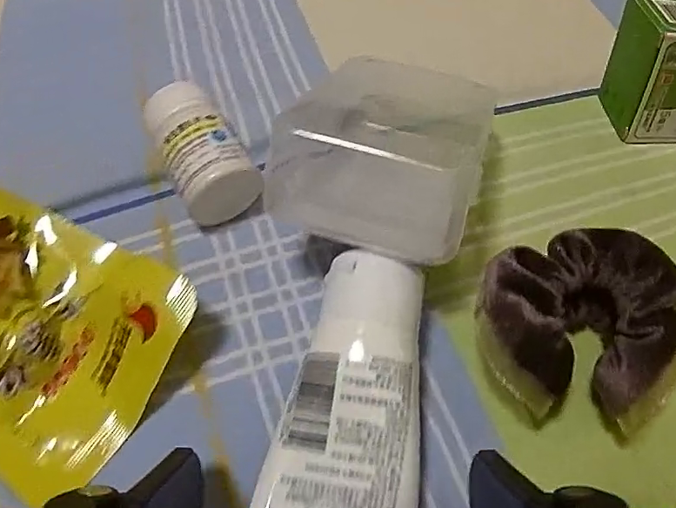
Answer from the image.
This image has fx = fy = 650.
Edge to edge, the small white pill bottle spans 0.025 metres.
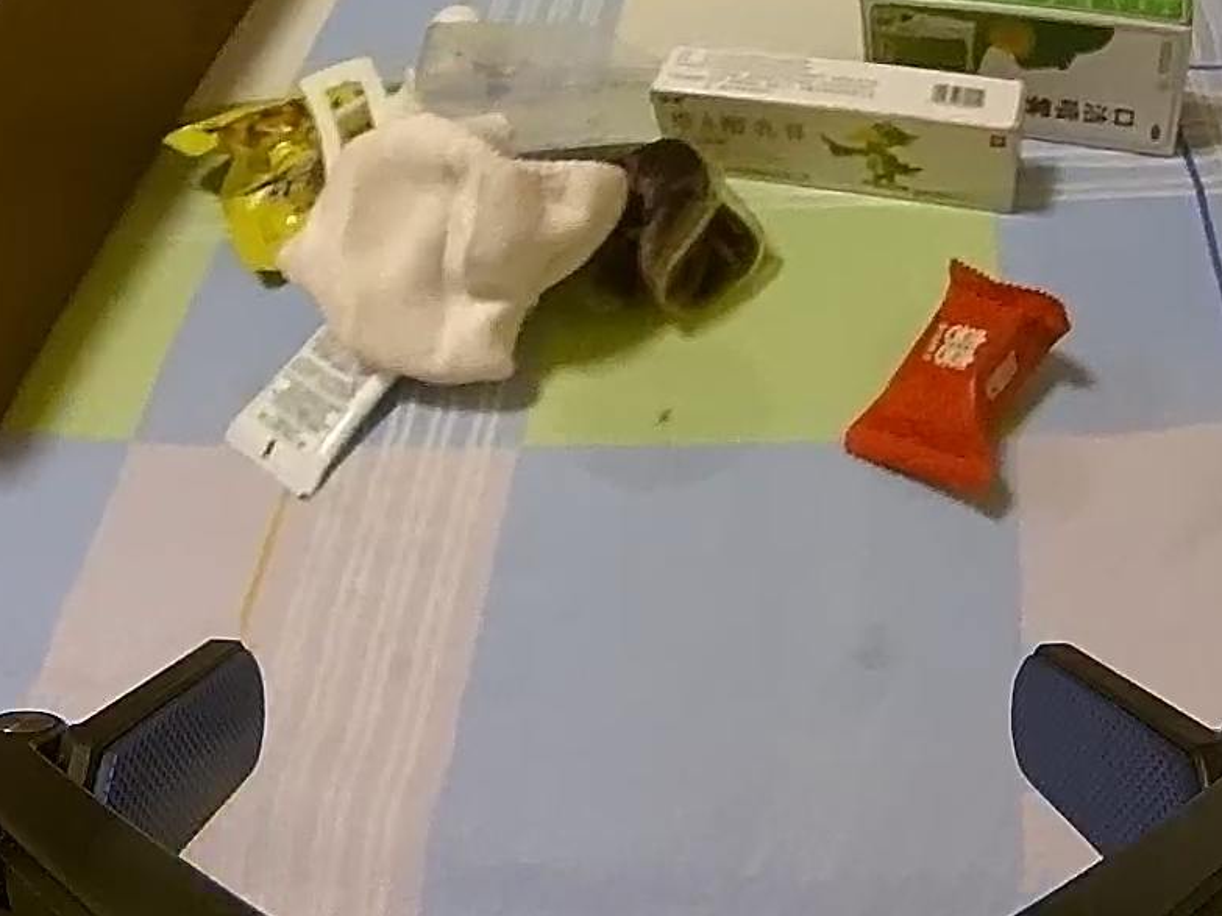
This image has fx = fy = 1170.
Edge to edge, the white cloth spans 0.076 metres.
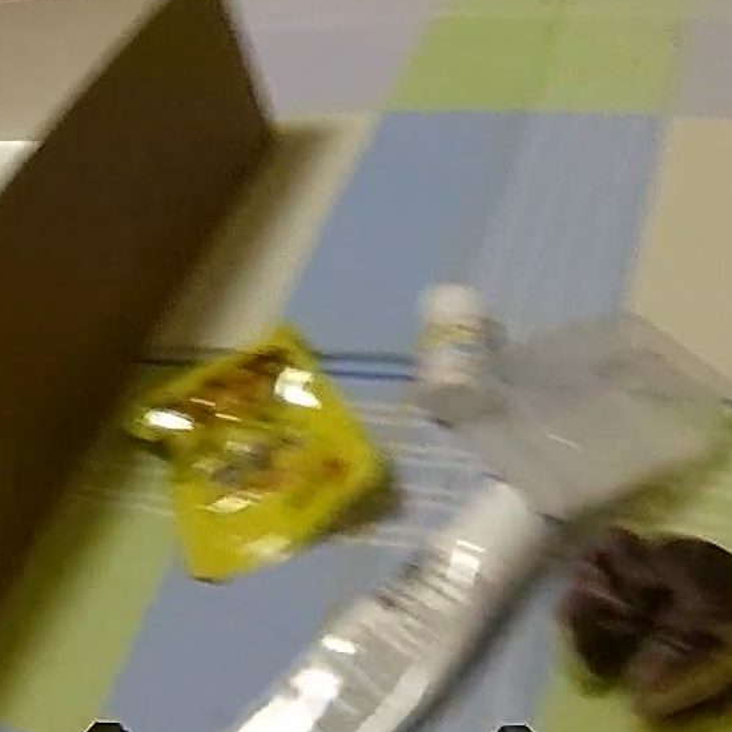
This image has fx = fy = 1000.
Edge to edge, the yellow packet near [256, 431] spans 0.074 metres.
